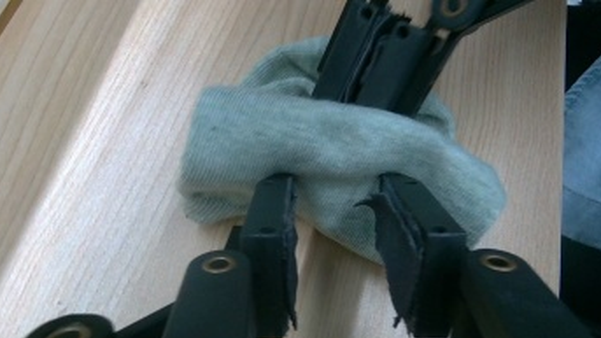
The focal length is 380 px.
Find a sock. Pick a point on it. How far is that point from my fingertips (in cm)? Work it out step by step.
Where the fingertips would meet: pixel (327, 193), depth: about 10.8 cm
Sock: pixel (325, 146), depth: about 8.7 cm
Ahead = object depth - fingertip depth = 8.7 - 10.8 = -2.1 cm
Right of the fingertips: about -0.1 cm
Down from the fingertips: about -1.0 cm
Straight-line distance = sqrt(ahead^2 + right^2 + down^2) = sqrt((-2.1)^2 + (-0.1)^2 + (-1.0)^2) = 2.3 cm
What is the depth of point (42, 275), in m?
0.118
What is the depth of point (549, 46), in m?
0.161
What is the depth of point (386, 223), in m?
0.090
